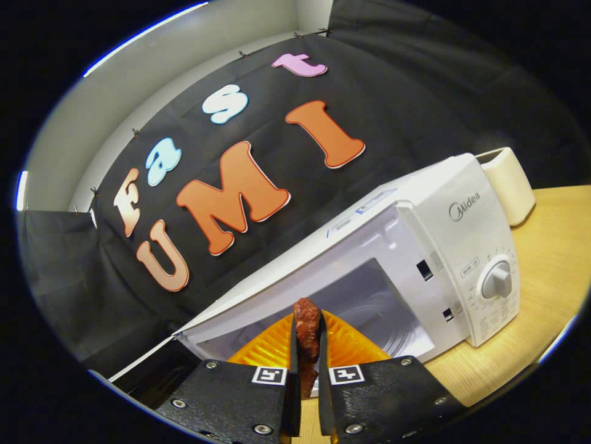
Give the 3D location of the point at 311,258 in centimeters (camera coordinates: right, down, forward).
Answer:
(1.3, 3.3, 15.2)

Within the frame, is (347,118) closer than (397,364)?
No

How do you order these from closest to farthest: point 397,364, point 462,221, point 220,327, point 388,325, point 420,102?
1. point 397,364
2. point 462,221
3. point 220,327
4. point 388,325
5. point 420,102

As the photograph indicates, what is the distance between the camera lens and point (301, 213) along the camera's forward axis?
59.5 centimetres

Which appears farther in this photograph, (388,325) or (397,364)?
(388,325)

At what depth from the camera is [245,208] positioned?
23.99 inches

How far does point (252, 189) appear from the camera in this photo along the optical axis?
60.3cm

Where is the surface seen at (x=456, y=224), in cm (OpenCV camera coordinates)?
(11.5, 0.1, 10.6)

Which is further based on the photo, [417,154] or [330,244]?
[417,154]

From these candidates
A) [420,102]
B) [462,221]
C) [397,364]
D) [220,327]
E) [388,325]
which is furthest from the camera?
[420,102]

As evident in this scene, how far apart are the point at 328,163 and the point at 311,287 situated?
0.506 meters

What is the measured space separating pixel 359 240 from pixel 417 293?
7.8 centimetres

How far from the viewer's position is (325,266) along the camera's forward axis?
15.1 centimetres

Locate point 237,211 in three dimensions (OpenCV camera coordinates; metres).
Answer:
(-0.187, -0.037, 0.610)

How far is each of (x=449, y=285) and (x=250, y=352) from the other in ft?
0.498

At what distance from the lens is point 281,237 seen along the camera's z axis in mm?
605

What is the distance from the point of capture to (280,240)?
60.6 cm

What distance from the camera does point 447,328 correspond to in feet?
0.422

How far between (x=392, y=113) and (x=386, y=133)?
11.1 centimetres

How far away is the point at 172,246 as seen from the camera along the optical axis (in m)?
0.620

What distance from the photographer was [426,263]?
12.6 centimetres

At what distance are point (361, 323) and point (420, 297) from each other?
0.761 feet

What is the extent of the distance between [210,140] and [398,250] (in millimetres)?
711
